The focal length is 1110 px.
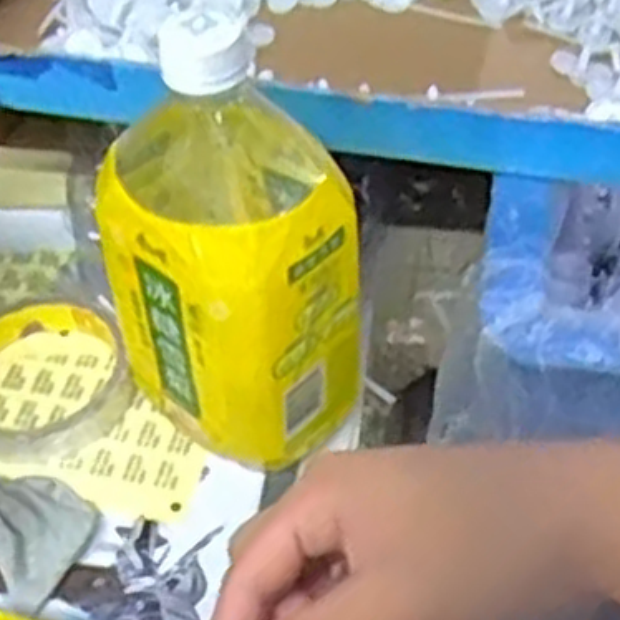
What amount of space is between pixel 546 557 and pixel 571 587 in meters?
0.012

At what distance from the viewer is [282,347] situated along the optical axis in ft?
1.416

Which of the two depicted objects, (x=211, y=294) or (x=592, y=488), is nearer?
(x=592, y=488)

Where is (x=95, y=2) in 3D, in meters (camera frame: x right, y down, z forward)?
(-0.103, -0.148, 0.538)

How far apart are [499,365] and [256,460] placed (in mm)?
123

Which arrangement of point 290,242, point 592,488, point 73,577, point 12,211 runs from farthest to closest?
point 12,211 > point 73,577 > point 290,242 > point 592,488

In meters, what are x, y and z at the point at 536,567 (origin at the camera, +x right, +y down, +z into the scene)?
(0.071, 0.081, 0.349)

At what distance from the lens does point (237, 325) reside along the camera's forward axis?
1.362ft

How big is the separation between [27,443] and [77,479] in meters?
0.032

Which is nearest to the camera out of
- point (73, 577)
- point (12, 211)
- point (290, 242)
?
point (290, 242)

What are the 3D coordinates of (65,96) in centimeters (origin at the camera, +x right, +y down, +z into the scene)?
(-10.7, -9.3, 48.7)

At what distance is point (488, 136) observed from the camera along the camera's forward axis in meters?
0.467

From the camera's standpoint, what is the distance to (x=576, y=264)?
2.365ft

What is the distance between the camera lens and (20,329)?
55.5 cm

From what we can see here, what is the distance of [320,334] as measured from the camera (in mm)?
444

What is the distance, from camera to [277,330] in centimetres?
42.5

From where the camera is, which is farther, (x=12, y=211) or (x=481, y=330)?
(x=12, y=211)

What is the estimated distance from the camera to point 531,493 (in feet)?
1.143

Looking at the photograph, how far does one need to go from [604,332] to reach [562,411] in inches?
1.40

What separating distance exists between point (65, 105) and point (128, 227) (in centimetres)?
10.0

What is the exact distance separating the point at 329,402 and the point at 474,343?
79mm

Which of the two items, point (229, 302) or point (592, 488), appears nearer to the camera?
point (592, 488)

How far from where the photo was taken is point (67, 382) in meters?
0.540
